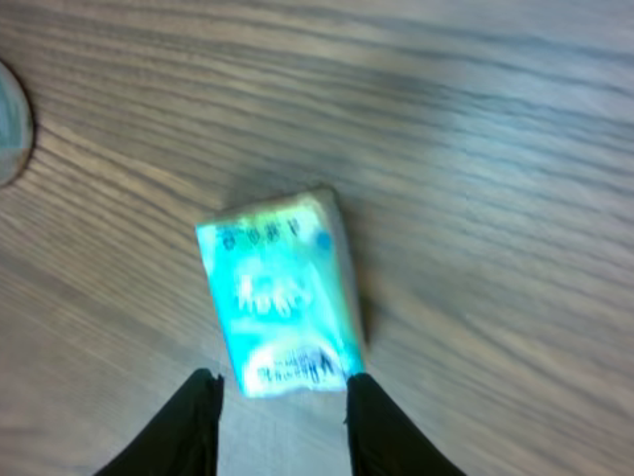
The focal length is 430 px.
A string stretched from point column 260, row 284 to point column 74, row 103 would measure 12 cm.
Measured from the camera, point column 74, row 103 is 19 cm away.
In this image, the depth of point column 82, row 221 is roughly 20 cm.
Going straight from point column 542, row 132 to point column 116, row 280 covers 19 cm.
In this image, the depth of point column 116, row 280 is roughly 20 cm.
